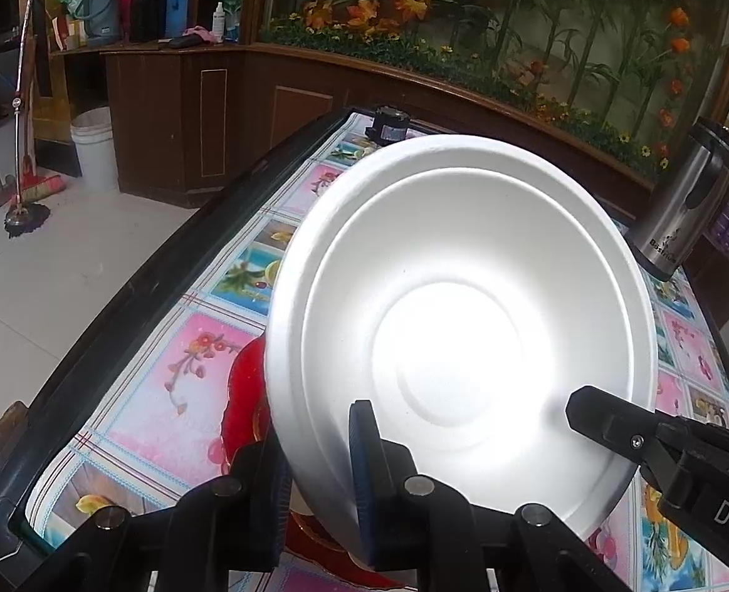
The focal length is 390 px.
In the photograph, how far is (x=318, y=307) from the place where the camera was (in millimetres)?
116

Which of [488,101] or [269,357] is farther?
[488,101]

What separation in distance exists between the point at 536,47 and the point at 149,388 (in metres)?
1.49

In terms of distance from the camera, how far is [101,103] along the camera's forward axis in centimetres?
146.8

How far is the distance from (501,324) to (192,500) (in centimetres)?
14.3

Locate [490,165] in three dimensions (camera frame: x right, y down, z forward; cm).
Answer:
(4.8, -4.9, 13.5)

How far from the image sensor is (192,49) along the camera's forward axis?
109.6 cm

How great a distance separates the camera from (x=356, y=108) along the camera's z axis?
0.71 metres

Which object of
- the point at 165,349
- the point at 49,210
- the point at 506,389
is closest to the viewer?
the point at 506,389

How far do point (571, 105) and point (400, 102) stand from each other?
2.136ft

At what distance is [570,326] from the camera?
0.16 meters

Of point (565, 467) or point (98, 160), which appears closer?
point (565, 467)

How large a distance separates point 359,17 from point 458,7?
0.35 m

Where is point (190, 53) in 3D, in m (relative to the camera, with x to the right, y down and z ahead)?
(-0.600, -0.899, 1.103)

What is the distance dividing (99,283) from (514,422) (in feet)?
4.76

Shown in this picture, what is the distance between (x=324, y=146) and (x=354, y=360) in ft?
1.61

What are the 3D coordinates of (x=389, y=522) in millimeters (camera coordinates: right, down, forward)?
(6, 47, 71)

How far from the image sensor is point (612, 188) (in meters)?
1.24

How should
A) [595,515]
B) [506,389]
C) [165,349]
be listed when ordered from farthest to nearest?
[165,349], [506,389], [595,515]

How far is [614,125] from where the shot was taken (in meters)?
1.16

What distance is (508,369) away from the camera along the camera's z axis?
0.536ft

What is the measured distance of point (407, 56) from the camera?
1180 millimetres

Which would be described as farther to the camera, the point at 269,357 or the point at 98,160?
the point at 98,160
